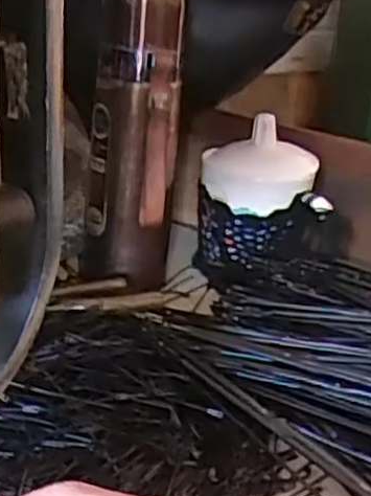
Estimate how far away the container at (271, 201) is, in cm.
62.6
